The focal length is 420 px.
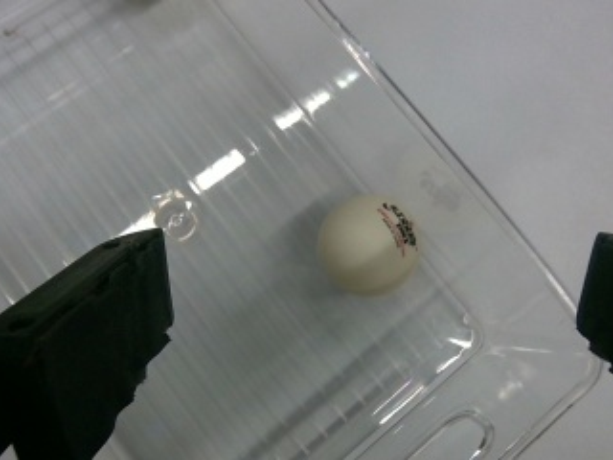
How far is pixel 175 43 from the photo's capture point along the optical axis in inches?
7.97

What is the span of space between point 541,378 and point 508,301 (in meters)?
0.037

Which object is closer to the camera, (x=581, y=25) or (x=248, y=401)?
(x=248, y=401)

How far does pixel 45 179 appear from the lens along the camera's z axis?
0.633 ft

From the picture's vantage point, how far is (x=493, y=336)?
18.2 cm

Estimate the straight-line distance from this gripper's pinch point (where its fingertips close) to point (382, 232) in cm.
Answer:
5.0

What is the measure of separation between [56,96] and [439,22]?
18.7cm

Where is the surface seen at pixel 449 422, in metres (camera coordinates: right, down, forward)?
(0.062, 0.084, 0.176)

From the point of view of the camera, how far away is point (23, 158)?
0.195 metres

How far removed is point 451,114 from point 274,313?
12.6 centimetres

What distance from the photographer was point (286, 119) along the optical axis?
0.196 meters

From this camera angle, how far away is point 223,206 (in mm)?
191

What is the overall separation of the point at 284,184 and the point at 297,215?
0.051ft

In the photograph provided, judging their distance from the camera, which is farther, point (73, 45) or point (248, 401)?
point (73, 45)

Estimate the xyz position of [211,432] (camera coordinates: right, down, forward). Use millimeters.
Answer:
(-39, 85, 177)

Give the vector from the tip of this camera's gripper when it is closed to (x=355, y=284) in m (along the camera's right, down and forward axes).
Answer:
(0.002, 0.014, 0.053)

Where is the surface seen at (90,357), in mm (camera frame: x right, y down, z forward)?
(-33, 19, 66)

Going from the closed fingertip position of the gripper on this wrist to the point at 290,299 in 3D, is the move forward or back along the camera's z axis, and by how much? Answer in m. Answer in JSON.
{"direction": "forward", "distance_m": 0.072}

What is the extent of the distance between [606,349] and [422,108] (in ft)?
0.478

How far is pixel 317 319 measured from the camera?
18.3cm

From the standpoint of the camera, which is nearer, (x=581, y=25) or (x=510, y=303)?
(x=510, y=303)

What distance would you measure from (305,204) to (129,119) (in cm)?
9.0

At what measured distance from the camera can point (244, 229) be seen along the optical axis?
189 millimetres

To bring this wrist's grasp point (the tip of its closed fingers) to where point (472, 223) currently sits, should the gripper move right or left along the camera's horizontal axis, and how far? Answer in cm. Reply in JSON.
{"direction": "right", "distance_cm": 6.0}

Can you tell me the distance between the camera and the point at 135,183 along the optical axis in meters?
0.192
